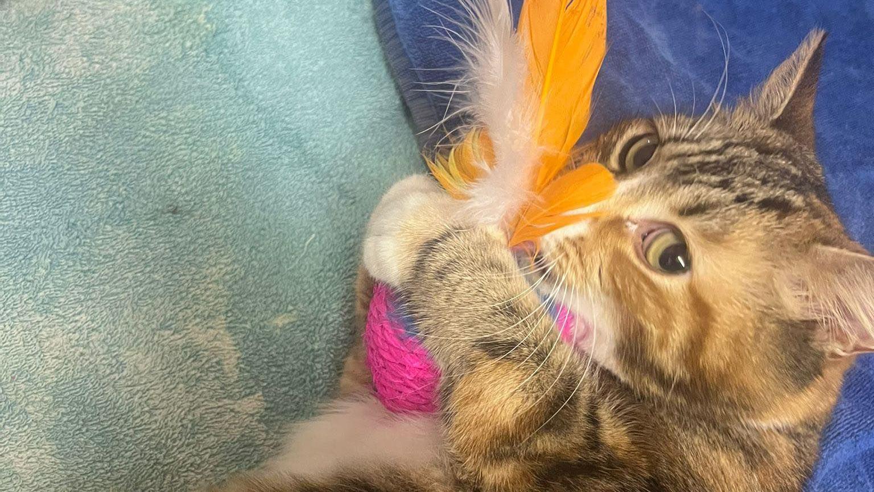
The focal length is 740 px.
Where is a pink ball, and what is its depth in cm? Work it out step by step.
Location: (410, 356)
Edges: (368, 360), (572, 337)
Span in the image = sqrt((572 - 368)^2 + (360 - 337)^2) = 205 px
Physical span ≈ 6.5 cm
Distance from the camera = focal length * physical span / span in the image = 740 * 6.5 / 205 = 23.5 cm
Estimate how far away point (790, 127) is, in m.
0.24
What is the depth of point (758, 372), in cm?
20.4
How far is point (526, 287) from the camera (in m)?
0.22
